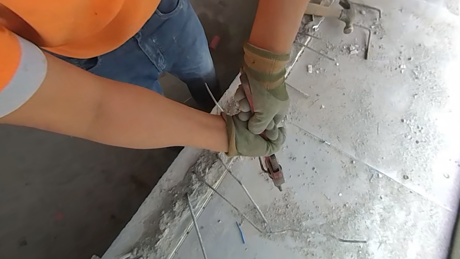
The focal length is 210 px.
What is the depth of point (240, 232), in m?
0.523
